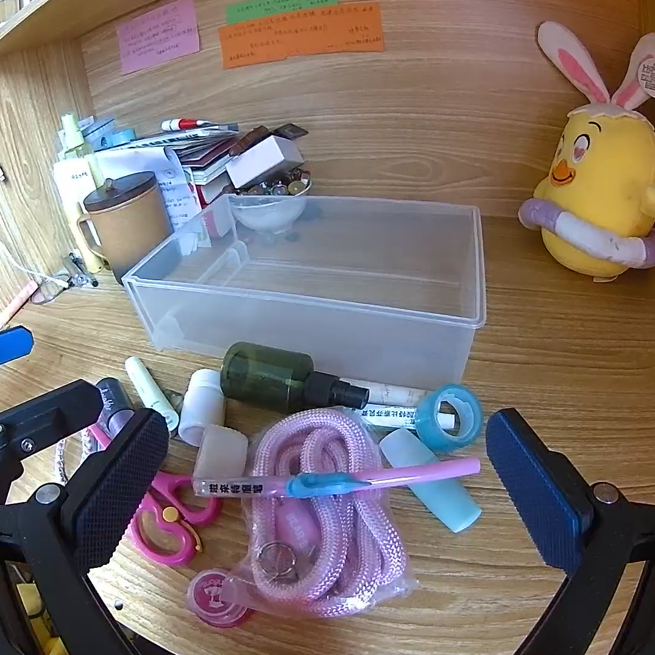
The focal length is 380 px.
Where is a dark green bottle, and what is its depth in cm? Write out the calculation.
Pixel: (267, 377)
Opposite edges: (221, 368), (368, 397)
Size in pixels = √((368 − 221)² + (397 − 368)²) = 150 px
True size ≈ 9.5 cm
Distance from the camera = focal length × true size ÷ size in pixels = 380 × 9.5 ÷ 150 = 24.1 cm
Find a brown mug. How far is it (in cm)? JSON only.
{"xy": [125, 209], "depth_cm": 34.0}
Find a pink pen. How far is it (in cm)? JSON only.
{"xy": [308, 484], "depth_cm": 16.3}
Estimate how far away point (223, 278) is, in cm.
38.2
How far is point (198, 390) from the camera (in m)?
0.233
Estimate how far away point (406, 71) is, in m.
0.364
